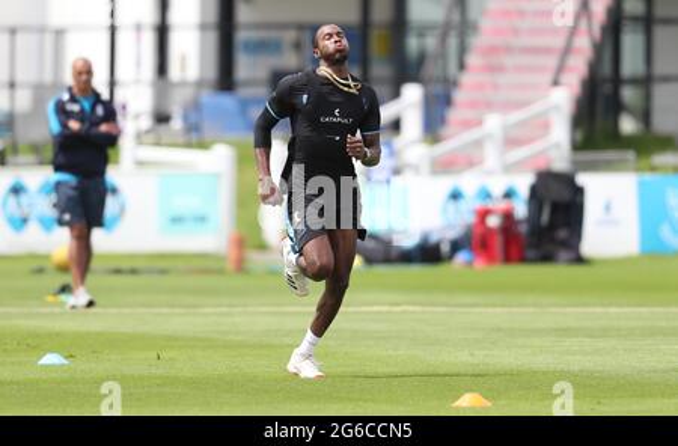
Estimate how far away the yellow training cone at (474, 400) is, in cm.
1265.6
